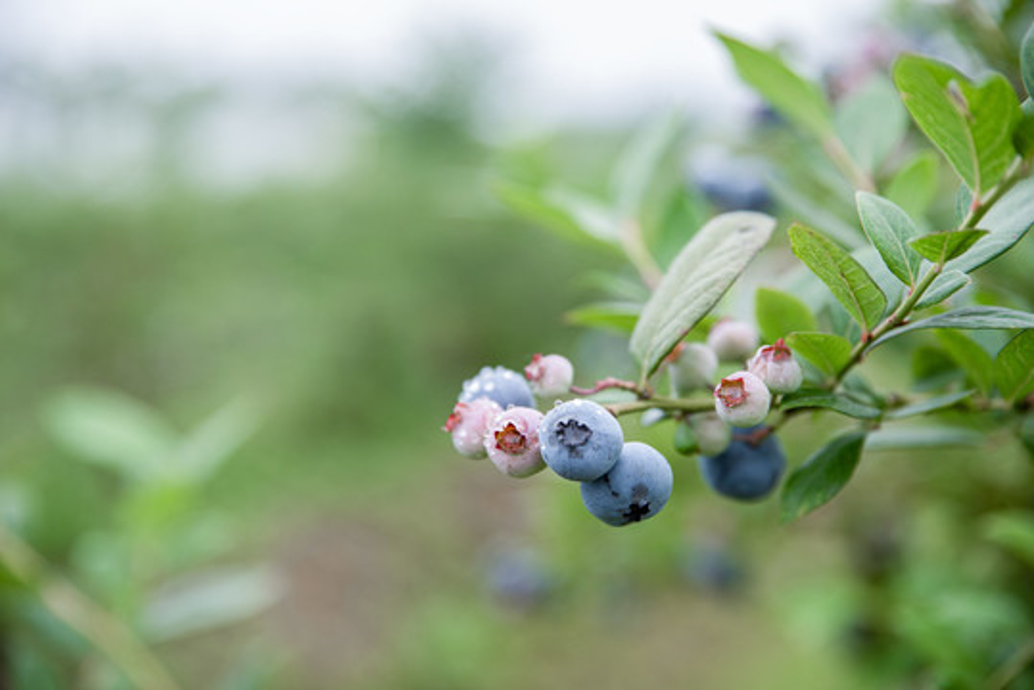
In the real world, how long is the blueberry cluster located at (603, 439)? 5.6 cm.
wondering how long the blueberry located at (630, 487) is 1.4 cm.
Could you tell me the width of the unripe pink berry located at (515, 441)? 1.1 cm.
